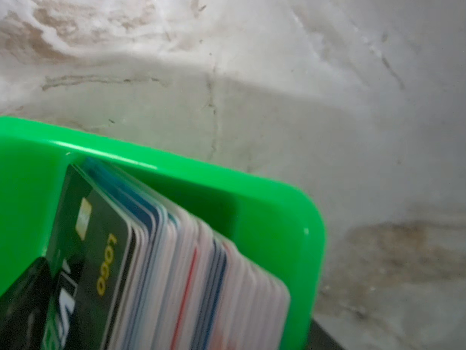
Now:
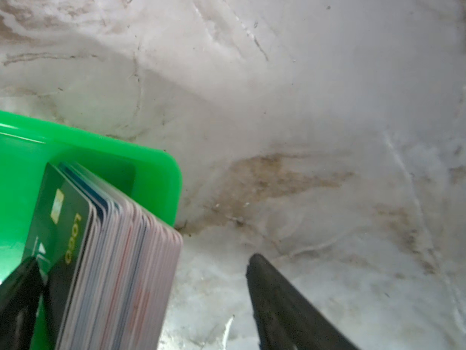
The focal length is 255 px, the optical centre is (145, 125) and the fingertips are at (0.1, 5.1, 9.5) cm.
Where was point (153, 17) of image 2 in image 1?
[235, 28]
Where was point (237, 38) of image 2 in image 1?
[356, 56]
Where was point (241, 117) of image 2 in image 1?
[362, 166]
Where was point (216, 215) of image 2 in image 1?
[325, 300]
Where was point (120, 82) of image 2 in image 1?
[189, 114]
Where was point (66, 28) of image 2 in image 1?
[119, 44]
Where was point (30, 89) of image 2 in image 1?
[74, 120]
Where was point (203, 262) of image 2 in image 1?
out of view
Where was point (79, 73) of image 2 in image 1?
[135, 102]
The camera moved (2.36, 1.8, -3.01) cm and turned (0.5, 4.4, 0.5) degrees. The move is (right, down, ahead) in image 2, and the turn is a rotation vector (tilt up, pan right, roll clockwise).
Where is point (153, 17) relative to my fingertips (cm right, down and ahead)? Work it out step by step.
Match in image 1: (235, 28)
Lens distortion: small
Corrected for the turn = (235, 28) rotated by (-0.5, -4.4, -0.5) degrees = (212, 32)
Parallax in x = 212 − 153 = 59 px
Pixels from centre = 212 − 145 = 67 px
Depth = (focal length × move right − pixels from centre × move ahead) ÷ parallax = (255 × 2.36 − 67 × (-3.01)) ÷ 59 = (601.8 − (-201.67)) ÷ 59 = 803.47 ÷ 59 = 13.6 cm
Right of the camera ≈ 0.4 cm
Down from the camera ≈ -5.4 cm
From the fingertips = (right, down, depth) − fingertips = (0.4, -5.4, 13.6) − (0.1, 5.1, 9.5) = (0.3, -10.5, 4.1) cm
Would closing now pinch that exact spot? no
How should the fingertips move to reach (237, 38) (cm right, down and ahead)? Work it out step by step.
Match in image 1: (356, 56)
Lens distortion: small
Corrected for the turn = (356, 56) rotated by (-0.5, -4.4, -0.5) degrees = (324, 61)
Parallax in x = 324 − 237 = 87 px
Pixels from centre = 324 − 145 = 179 px
Depth = (focal length × move right − pixels from centre × move ahead) ÷ parallax = (255 × 2.36 − 179 × (-3.01)) ÷ 87 = (601.8 − (-538.79)) ÷ 87 = 1140.59 ÷ 87 = 13.1 cm
Right of the camera ≈ 4.7 cm
Down from the camera ≈ -4.2 cm
From the fingertips = (right, down, depth) − fingertips = (4.7, -4.2, 13.1) − (0.1, 5.1, 9.5) = (4.6, -9.3, 3.6) cm
Would closing now pinch that exact spot? no
